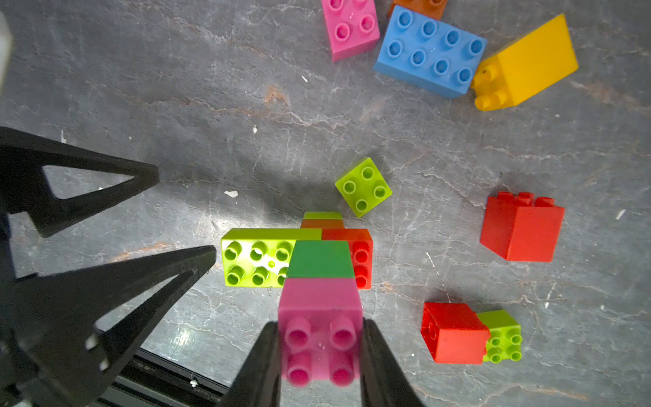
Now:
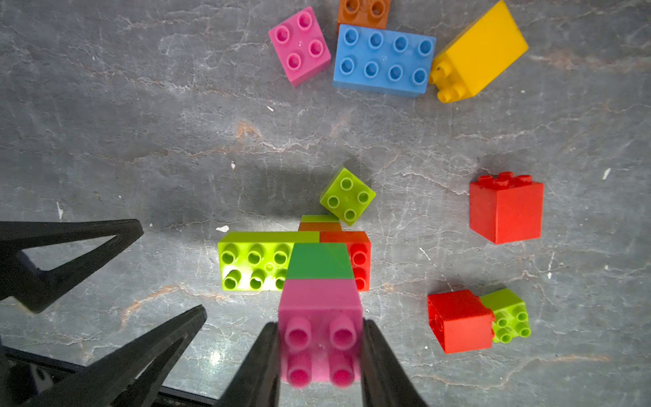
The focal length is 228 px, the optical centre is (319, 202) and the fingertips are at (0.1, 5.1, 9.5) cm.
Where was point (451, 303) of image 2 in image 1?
[447, 313]
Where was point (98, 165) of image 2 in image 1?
[114, 100]
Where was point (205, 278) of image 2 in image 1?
[203, 242]
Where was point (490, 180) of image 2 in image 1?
[510, 196]
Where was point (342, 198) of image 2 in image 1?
[359, 187]
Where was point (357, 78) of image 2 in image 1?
[402, 64]
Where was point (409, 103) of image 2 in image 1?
[445, 103]
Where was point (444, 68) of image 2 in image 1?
[490, 71]
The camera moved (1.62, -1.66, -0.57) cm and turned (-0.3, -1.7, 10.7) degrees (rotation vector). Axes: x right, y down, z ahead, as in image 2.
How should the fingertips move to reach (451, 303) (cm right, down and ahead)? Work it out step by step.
Same point in image 1: (447, 313)
Lens distortion: small
With the camera's turn undone = (447, 313) rotated by (0.3, 1.7, -10.7) degrees = (474, 287)
Shift in x = 474 − 451 = 23 px
Pixels from centre = 474 − 319 = 155 px
Depth = (focal length × move right − pixels from centre × move ahead) / shift = (228 × 1.62 − 155 × (-0.57)) / 23 = (369.36 − (-88.35)) / 23 = 457.71 / 23 = 19.9 cm
Right of the camera ≈ 11.6 cm
Down from the camera ≈ 8.2 cm
Offset = (right, down, depth) − fingertips = (11.6, 8.2, 19.9) − (0.1, 5.1, 9.5) = (11.5, 3.1, 10.4) cm
Would closing now pinch that exact spot? no
